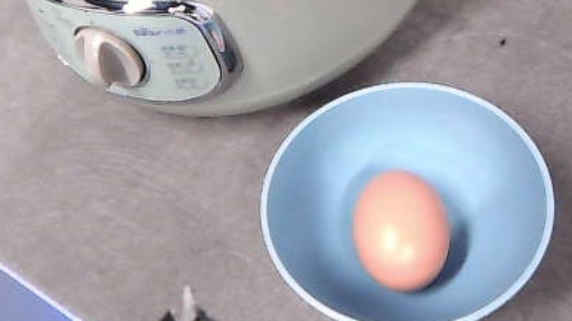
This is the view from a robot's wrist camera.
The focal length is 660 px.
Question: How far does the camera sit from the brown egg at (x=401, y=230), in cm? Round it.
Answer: Roughly 30 cm.

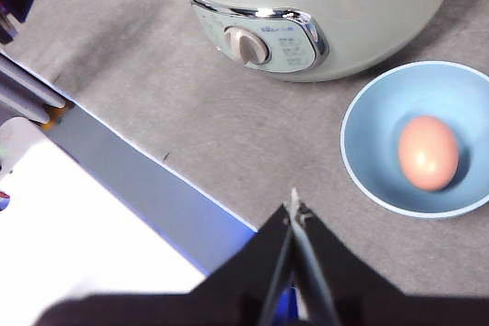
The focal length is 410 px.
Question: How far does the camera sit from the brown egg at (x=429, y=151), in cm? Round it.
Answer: Roughly 30 cm.

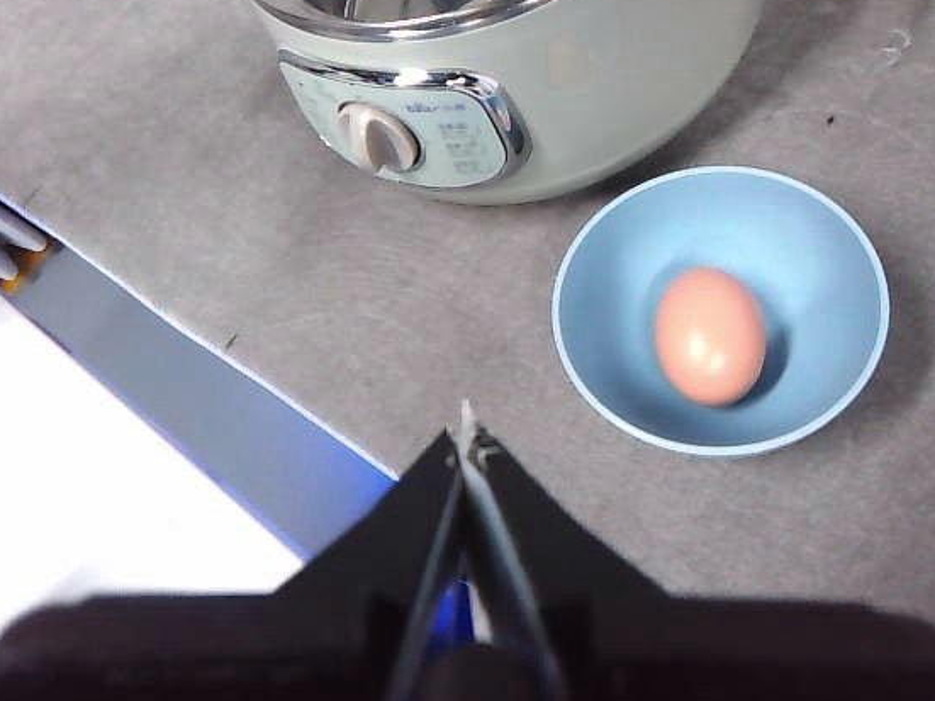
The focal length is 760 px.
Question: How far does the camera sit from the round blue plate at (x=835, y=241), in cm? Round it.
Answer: Roughly 30 cm.

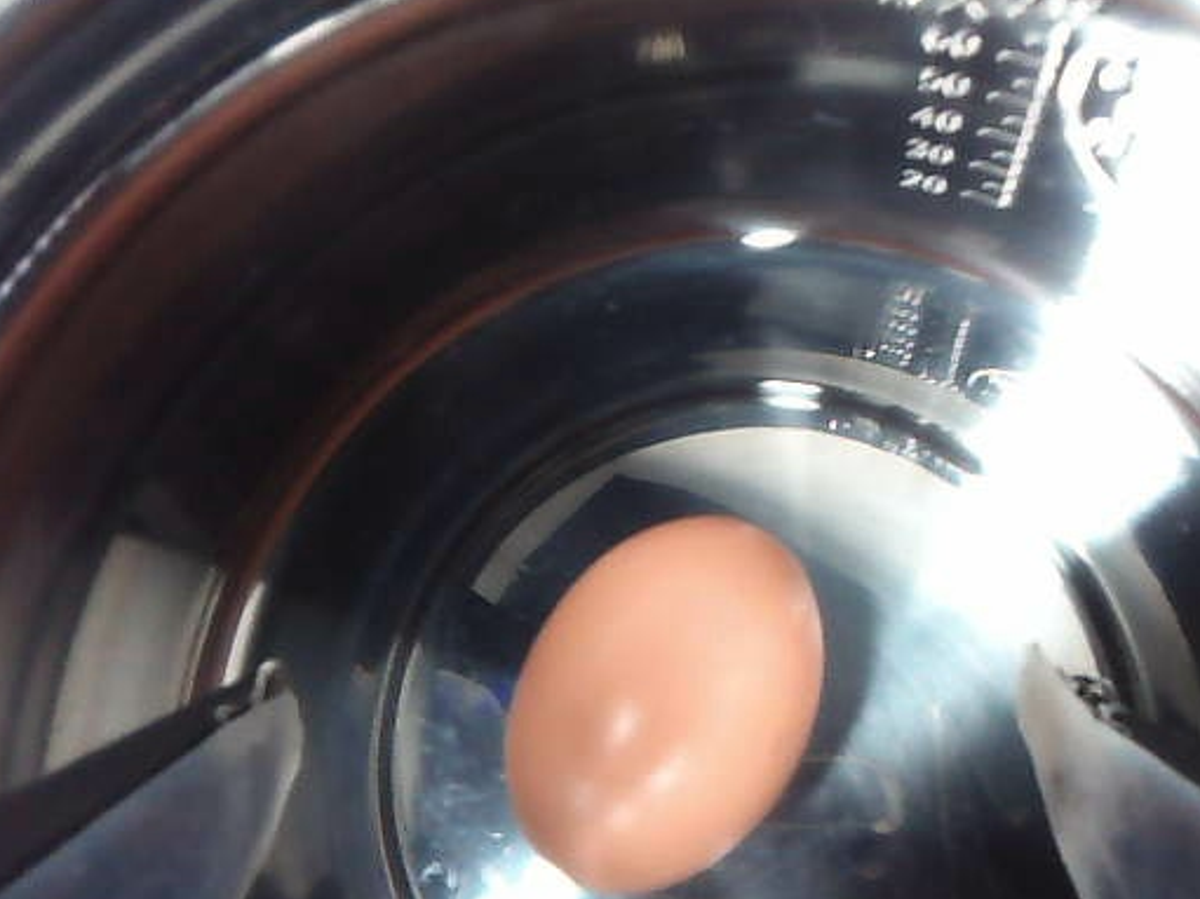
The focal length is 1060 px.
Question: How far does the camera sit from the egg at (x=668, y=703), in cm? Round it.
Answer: Roughly 14 cm.

